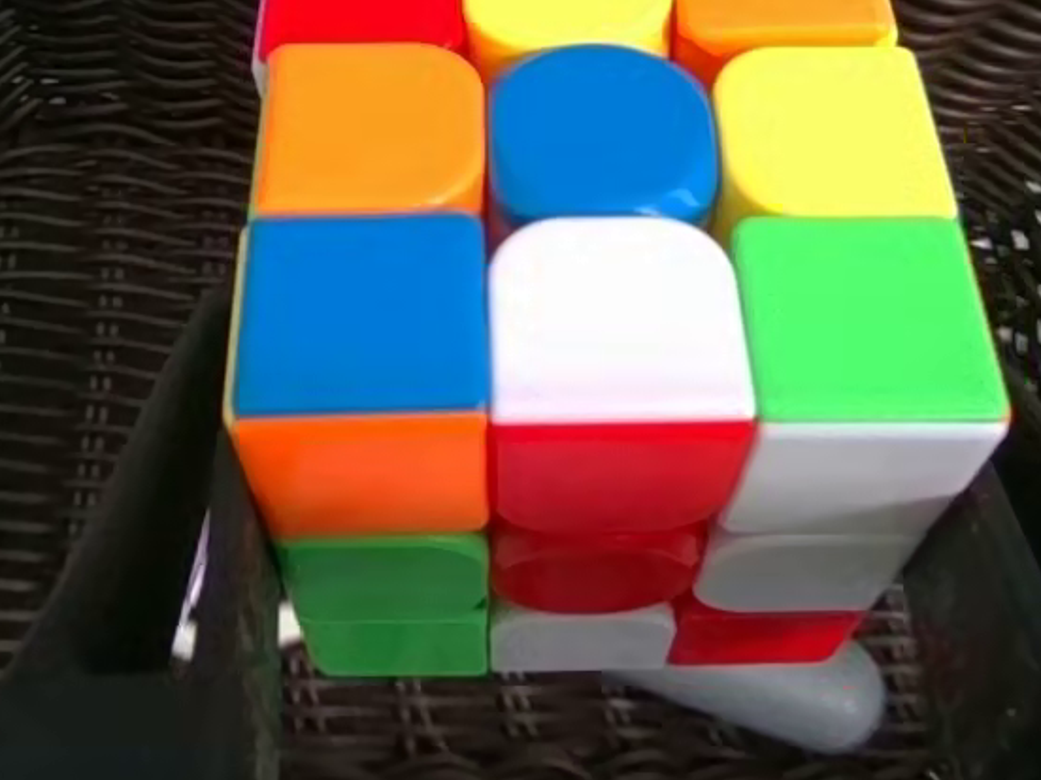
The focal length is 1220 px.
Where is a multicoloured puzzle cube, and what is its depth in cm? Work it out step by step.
Pixel: (619, 402)
Endpoints: (237, 305), (971, 272)
Apparent span = √((971 − 237)² + (305 − 272)²) = 735 px
Actual span ≈ 5.8 cm
Depth = focal length × actual span / apparent span = 1220 × 5.8 / 735 = 9.6 cm
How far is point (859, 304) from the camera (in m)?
0.095
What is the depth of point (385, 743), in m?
0.240
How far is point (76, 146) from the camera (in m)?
0.254
